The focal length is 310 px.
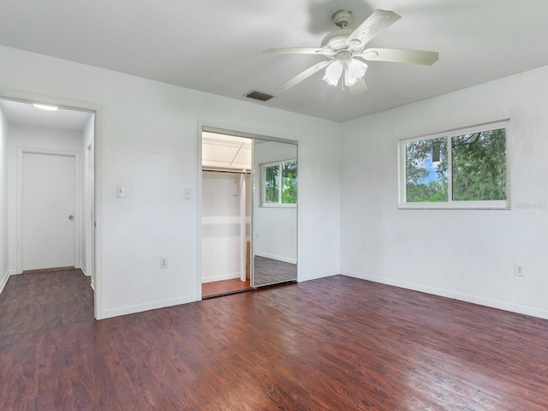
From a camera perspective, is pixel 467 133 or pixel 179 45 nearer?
pixel 179 45

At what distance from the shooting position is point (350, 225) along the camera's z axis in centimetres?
480

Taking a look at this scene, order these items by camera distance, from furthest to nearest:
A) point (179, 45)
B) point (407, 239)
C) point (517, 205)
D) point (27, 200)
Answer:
point (27, 200)
point (407, 239)
point (517, 205)
point (179, 45)

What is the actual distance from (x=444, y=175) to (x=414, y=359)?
2430 mm

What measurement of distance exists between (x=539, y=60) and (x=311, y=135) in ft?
8.69

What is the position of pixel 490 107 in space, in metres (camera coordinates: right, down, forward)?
(2.35, -1.06, 3.31)

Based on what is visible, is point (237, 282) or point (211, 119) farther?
point (237, 282)

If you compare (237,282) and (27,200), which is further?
(27,200)

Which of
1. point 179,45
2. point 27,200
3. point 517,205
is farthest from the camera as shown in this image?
point 27,200

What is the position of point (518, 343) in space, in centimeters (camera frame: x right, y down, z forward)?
(196, 111, 245)

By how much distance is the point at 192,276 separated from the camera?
139 inches

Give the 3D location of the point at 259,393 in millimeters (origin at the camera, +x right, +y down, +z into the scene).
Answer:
(-89, 1118, 1814)

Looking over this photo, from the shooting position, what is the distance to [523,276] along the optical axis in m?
3.11

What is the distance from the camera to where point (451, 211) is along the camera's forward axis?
3.65 m

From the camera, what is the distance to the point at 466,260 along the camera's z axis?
351cm

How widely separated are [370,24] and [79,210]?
5.73 metres

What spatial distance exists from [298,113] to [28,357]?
3.97 metres

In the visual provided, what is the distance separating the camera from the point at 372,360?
220 centimetres

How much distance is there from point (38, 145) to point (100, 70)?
124 inches

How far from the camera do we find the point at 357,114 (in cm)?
452

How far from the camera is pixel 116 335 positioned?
103 inches

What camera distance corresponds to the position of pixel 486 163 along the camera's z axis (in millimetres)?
3436

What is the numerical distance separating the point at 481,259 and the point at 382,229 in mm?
1263
